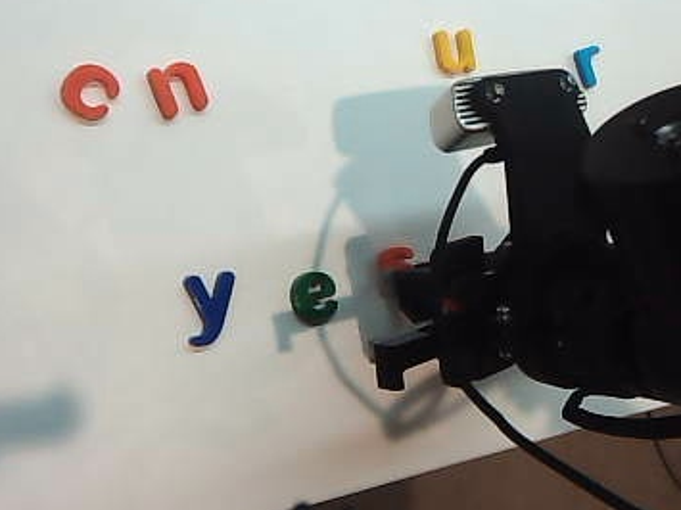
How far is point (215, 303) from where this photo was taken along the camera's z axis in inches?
16.02

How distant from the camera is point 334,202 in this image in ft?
1.432

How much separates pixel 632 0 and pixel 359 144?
0.714 ft

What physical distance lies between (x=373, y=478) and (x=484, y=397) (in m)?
0.074

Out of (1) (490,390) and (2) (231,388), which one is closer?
(2) (231,388)

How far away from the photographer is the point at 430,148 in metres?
0.461

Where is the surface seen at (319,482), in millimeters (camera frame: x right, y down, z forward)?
(-9, 107, 423)

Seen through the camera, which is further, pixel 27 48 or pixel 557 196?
pixel 27 48

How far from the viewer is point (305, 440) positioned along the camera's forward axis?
0.422 m

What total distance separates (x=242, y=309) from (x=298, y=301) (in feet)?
0.087

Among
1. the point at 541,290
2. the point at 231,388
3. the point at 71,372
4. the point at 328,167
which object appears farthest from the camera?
the point at 328,167

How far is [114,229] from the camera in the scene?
1.291ft

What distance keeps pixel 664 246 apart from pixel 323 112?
8.85 inches

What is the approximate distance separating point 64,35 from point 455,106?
180mm

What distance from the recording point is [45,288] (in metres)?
0.381

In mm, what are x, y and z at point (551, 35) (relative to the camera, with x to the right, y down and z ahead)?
(124, -130, 499)

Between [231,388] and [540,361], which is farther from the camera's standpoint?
[231,388]

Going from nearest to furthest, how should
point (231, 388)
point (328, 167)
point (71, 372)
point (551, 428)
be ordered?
1. point (71, 372)
2. point (231, 388)
3. point (328, 167)
4. point (551, 428)

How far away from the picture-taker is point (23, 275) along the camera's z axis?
378 millimetres

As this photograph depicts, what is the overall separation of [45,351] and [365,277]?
151 millimetres

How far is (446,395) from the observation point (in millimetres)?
453

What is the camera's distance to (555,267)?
329 millimetres

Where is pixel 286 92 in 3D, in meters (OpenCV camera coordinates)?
(-0.027, -0.080, 0.430)
